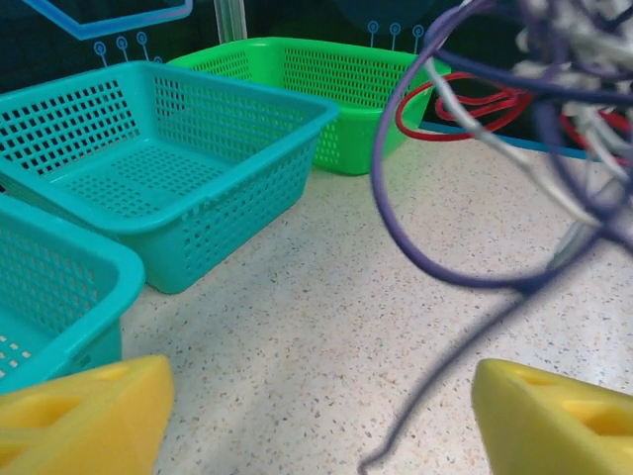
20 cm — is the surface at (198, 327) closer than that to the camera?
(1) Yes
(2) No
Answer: (2) No
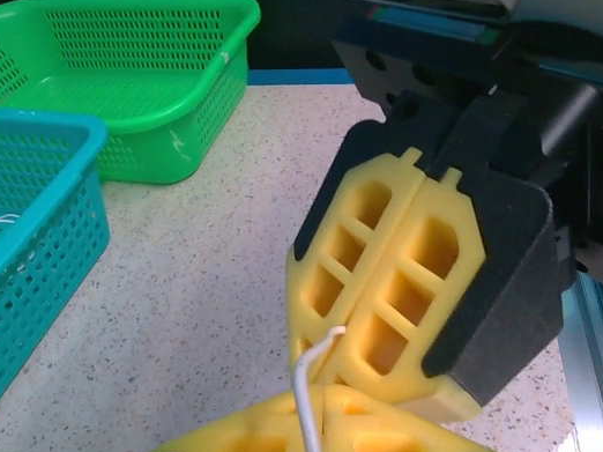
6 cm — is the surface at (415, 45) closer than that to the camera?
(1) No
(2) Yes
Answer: (1) No
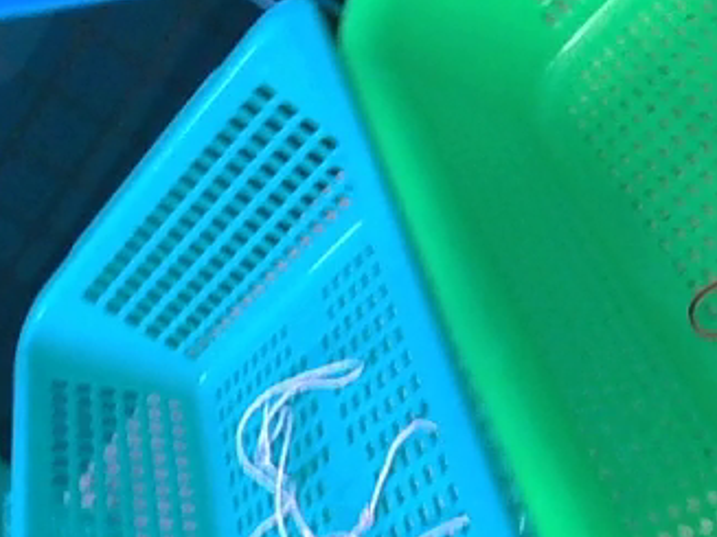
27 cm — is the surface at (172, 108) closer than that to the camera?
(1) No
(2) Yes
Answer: (1) No
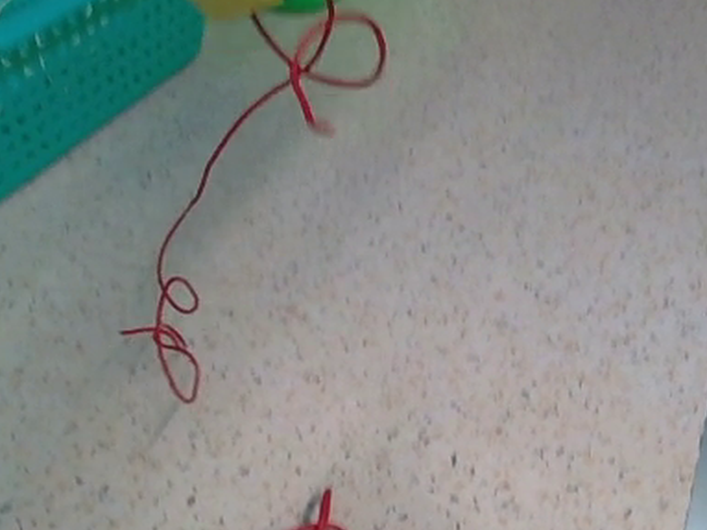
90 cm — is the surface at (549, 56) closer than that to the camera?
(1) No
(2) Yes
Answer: (2) Yes
